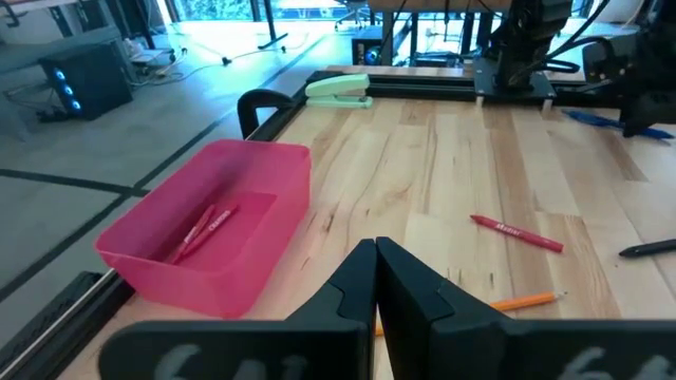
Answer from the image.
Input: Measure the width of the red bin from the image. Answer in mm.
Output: Roughly 198 millimeters.
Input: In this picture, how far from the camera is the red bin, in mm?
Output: Close to 359 millimeters.
